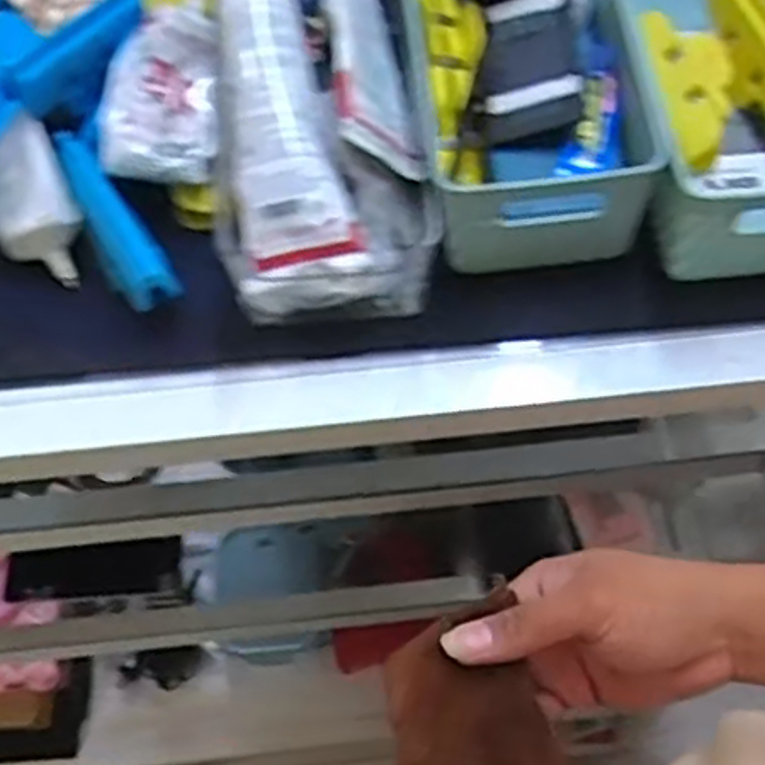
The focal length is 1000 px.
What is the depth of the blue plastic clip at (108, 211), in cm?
47.8
